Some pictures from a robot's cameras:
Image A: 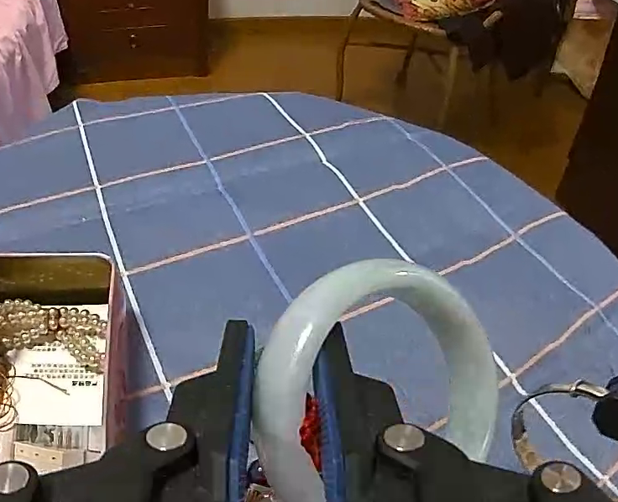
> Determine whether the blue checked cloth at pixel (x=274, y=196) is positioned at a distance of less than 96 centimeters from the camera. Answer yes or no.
Yes.
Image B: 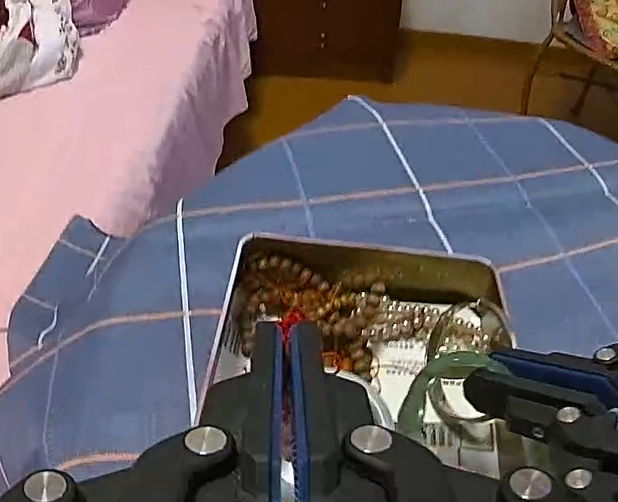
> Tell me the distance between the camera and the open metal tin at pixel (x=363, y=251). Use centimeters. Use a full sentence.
The estimated depth of the open metal tin at pixel (x=363, y=251) from the camera is 29.0 centimeters.
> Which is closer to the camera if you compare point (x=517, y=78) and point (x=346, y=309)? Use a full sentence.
Of point (x=517, y=78) and point (x=346, y=309), nearest the camera position is point (x=346, y=309).
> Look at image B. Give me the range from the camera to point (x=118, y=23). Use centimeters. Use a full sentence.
Looking through the camera, point (x=118, y=23) is about 106.8 centimeters away.
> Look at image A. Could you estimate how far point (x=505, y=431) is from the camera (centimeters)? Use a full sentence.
Looking through the camera, point (x=505, y=431) is about 26.3 centimeters away.
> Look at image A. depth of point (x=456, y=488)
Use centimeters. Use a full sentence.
Point (x=456, y=488) appears at a camera distance of 7.0 centimeters.
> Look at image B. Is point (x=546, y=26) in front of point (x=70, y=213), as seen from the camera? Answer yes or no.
No.
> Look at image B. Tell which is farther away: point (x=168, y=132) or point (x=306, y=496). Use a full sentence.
Of the two, point (x=168, y=132) and point (x=306, y=496), the farther is point (x=168, y=132).
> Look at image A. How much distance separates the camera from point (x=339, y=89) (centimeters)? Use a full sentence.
Point (x=339, y=89) is at a depth of 160.8 centimeters.
